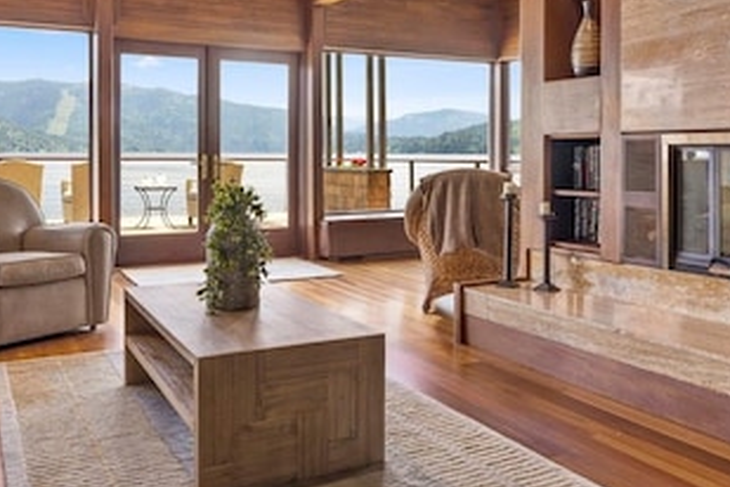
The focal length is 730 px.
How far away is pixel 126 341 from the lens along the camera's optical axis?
11.0 feet

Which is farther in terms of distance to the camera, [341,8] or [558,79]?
[341,8]

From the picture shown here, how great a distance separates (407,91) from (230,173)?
7.29 feet

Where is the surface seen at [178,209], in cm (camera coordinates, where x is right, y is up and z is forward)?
(-181, 35, 706)

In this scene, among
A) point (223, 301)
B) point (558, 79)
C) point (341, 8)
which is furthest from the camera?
point (341, 8)

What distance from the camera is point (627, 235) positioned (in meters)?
3.88

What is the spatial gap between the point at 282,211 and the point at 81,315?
335cm

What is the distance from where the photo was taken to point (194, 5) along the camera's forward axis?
6437mm

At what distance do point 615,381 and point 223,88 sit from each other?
481cm

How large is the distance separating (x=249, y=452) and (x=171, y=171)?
5.04 metres

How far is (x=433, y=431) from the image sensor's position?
2862mm

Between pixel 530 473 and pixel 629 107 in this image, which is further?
pixel 629 107

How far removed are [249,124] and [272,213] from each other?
958 millimetres

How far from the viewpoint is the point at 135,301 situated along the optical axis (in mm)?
3162

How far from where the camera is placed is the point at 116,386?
3366mm

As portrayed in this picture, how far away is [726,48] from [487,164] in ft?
16.6

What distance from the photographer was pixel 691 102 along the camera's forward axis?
11.1 ft

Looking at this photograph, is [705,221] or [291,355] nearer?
[291,355]

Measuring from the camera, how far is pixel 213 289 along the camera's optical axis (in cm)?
285

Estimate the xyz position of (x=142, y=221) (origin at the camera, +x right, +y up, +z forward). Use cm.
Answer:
(-209, 23, 688)

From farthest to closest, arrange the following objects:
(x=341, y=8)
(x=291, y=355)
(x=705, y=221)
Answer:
(x=341, y=8), (x=705, y=221), (x=291, y=355)

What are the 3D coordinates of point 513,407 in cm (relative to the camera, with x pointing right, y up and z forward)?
(62, -67, 315)

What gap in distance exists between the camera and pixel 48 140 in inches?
298
